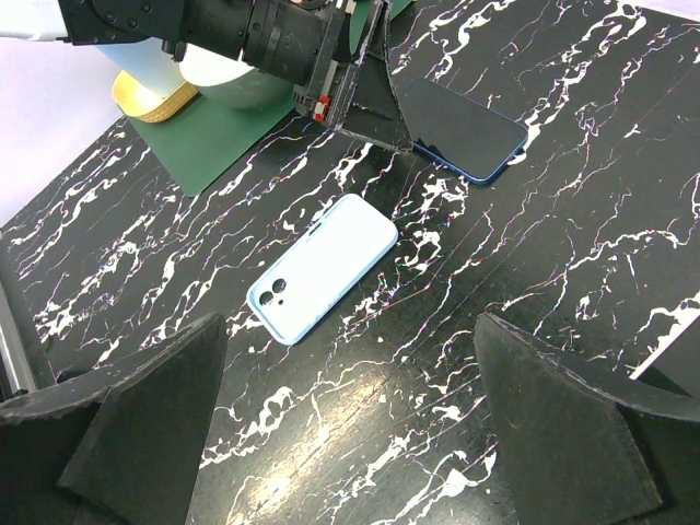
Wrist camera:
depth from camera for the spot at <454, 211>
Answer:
The camera is separated from the spot at <454, 211> by 393 millimeters.
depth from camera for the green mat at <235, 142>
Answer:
The camera is separated from the green mat at <235, 142> by 533 millimeters.
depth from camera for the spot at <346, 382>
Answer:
The camera is separated from the spot at <346, 382> by 360 millimeters.
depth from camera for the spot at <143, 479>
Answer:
The camera is separated from the spot at <143, 479> by 91 millimeters.
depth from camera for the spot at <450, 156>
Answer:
The camera is separated from the spot at <450, 156> by 412 millimeters.
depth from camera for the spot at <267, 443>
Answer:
The camera is separated from the spot at <267, 443> by 361 millimeters.
